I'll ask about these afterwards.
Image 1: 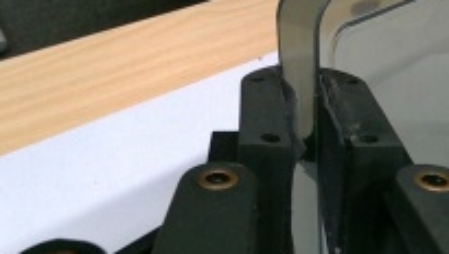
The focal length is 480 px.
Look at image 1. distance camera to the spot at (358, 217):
8 cm.
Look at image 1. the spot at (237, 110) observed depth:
29 cm.
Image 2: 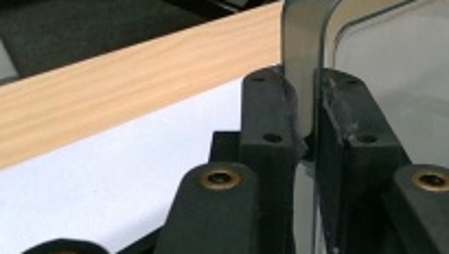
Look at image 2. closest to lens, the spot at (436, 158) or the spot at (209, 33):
The spot at (436, 158).
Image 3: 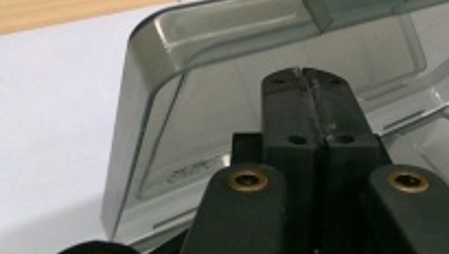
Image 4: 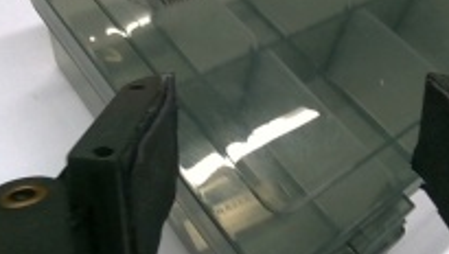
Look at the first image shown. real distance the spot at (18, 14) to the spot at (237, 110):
127 cm.
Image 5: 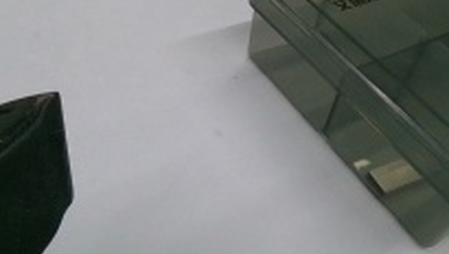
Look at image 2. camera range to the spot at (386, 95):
13 cm.
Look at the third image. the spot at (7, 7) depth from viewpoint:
36 cm.
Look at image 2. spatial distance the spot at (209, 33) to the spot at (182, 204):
35 cm.
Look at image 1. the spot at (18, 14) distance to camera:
138 cm.
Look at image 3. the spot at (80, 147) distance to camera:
27 cm.
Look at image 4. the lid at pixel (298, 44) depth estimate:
18 cm.
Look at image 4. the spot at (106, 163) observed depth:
7 cm.
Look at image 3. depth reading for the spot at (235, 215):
7 cm.
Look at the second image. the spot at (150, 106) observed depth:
34 cm.
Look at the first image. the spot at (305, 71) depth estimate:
10 cm.
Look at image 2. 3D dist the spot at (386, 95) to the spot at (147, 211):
16 cm.
